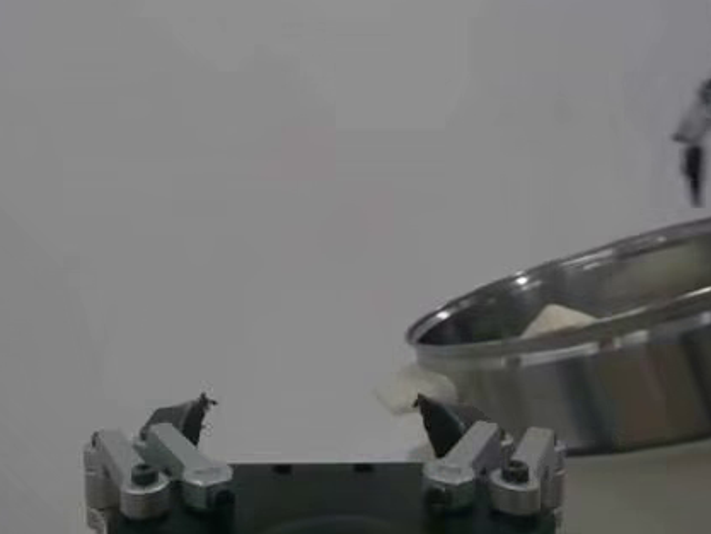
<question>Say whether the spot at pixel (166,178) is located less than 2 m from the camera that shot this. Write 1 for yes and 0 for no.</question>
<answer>1</answer>
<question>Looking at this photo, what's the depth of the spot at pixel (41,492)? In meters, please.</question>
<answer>Around 0.637 m.</answer>
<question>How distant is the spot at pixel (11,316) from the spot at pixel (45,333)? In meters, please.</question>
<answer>Around 0.045 m.</answer>
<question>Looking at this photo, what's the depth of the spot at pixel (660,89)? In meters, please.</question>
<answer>Around 0.921 m.</answer>
